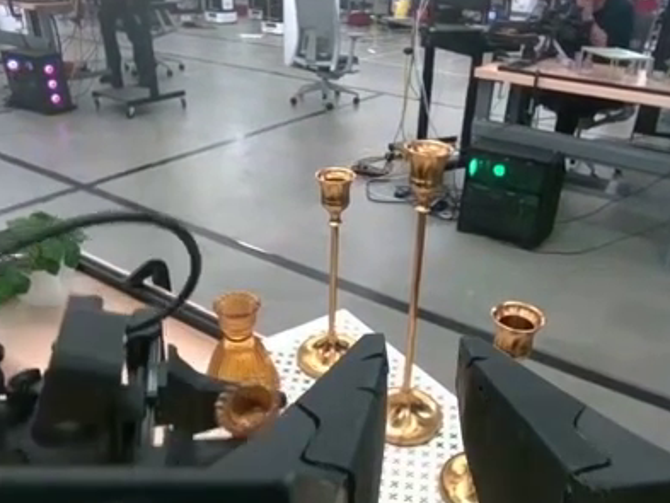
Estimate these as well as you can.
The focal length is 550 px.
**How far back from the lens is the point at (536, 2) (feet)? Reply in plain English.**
Along the camera's viewing axis, the point at (536, 2) is 9.8 ft out.

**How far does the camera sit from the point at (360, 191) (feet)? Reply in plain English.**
The distance from the camera to the point at (360, 191) comes out to 11.2 ft.

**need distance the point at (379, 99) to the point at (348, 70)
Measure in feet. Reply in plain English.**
The distance from the point at (379, 99) to the point at (348, 70) is 1.3 ft.

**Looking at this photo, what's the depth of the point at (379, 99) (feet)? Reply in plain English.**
The camera is separated from the point at (379, 99) by 16.9 ft.

